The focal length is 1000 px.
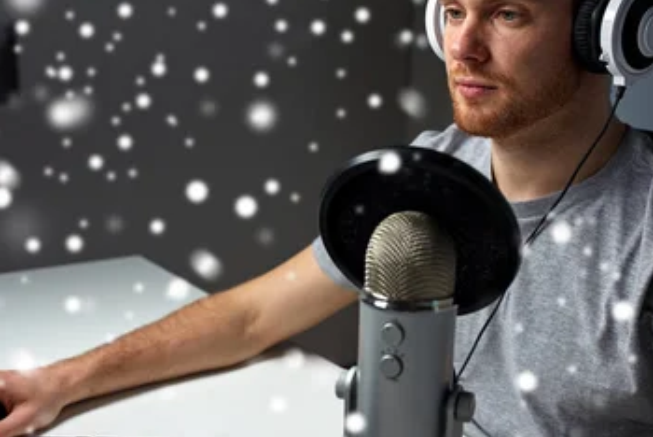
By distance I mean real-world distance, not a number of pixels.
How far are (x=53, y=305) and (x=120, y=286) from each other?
14cm

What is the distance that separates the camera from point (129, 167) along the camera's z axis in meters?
2.29

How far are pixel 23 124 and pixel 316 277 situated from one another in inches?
40.8

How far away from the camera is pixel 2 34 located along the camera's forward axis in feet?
6.73

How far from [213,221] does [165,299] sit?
2.90 ft

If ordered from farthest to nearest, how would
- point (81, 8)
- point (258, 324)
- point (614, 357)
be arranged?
1. point (81, 8)
2. point (258, 324)
3. point (614, 357)

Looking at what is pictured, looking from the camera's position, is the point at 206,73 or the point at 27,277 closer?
the point at 27,277

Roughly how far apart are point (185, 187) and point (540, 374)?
53.9 inches

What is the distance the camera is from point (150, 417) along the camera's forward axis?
115 centimetres

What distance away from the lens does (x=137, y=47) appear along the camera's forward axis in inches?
88.3

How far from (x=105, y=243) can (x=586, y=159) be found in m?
1.36

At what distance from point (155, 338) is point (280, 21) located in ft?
4.38

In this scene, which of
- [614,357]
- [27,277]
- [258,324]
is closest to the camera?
[614,357]

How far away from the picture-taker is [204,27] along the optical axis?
2.33 meters

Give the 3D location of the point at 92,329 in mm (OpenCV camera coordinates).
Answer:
(-337, 160, 1429)

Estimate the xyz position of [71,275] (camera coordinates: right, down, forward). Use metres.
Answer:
(-0.43, 0.10, 1.68)

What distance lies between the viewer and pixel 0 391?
44.2 inches

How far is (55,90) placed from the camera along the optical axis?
84.8 inches

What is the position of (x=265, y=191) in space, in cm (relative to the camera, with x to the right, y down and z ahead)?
(-15, -7, 251)

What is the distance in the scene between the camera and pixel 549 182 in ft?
4.03

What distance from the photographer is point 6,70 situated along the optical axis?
209 cm

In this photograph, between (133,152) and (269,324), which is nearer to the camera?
(269,324)
